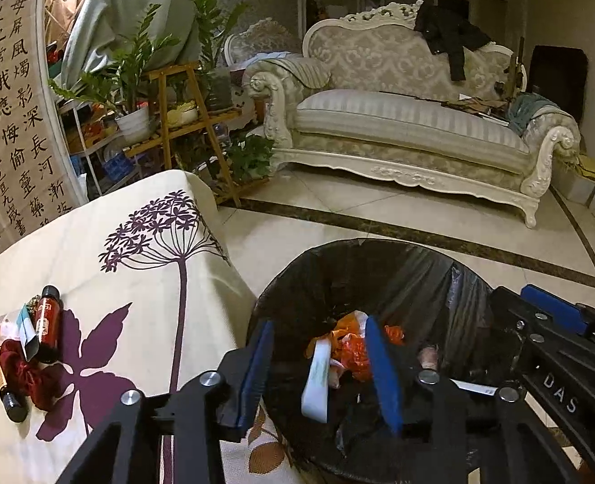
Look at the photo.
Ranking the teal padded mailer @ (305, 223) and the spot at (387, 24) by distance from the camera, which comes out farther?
teal padded mailer not visible

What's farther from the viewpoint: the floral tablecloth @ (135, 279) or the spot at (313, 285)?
spot at (313, 285)

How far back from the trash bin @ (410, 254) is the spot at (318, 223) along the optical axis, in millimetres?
953

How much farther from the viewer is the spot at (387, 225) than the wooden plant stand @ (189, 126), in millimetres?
200

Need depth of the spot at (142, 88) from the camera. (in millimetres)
963

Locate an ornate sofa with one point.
(405, 126)

